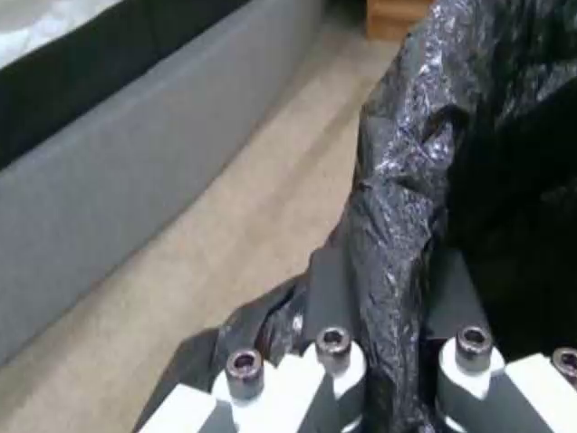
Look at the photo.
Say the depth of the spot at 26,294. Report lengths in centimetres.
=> 61.0
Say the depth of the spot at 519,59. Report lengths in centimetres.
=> 13.5
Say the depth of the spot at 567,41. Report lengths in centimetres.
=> 13.7
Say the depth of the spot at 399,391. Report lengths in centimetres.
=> 8.5
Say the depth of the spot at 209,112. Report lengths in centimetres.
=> 82.6
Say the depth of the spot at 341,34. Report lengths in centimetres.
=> 129.9
